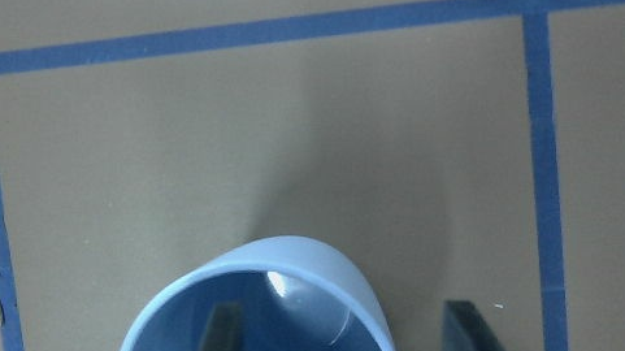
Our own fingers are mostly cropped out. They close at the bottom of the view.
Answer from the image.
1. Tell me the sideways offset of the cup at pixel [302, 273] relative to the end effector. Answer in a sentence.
I'd say 1.1 cm left.
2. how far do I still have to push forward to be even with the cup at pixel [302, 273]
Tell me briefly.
Roughly 1.8 cm.
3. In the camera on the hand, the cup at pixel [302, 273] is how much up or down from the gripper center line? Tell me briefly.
Estimate: 1.2 cm up.
